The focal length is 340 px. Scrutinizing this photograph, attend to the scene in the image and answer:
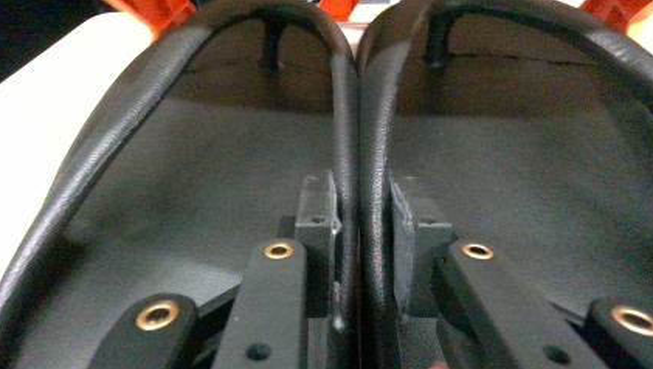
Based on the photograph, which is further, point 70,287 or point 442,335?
point 70,287

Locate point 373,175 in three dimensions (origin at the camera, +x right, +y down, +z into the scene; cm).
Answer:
(1.3, -0.2, 9.8)

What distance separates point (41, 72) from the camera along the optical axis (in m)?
0.349

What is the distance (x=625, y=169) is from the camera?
0.547ft

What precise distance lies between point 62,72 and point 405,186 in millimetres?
404

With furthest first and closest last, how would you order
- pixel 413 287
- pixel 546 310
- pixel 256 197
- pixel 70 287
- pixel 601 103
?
pixel 601 103 > pixel 256 197 > pixel 70 287 > pixel 413 287 > pixel 546 310

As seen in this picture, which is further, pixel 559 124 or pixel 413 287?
pixel 559 124

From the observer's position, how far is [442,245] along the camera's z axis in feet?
0.249

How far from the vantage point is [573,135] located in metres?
0.181

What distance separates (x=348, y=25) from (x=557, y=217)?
262mm

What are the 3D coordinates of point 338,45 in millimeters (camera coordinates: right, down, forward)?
(5, -61, 148)

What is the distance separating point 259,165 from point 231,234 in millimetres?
42

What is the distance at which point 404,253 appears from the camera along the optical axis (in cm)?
8.3

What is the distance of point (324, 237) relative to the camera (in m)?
0.077

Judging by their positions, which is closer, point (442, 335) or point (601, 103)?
point (442, 335)

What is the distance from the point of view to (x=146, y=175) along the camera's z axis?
174 mm

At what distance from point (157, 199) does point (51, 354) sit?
7.7 centimetres

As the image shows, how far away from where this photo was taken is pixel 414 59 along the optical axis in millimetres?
216

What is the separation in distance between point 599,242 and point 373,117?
110 millimetres

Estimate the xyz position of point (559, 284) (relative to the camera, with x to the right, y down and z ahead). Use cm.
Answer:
(8.5, 3.7, 12.3)

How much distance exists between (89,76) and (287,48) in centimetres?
24.0

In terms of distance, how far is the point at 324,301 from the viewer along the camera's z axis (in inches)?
3.14

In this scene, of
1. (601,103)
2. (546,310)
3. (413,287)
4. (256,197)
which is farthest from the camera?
(601,103)
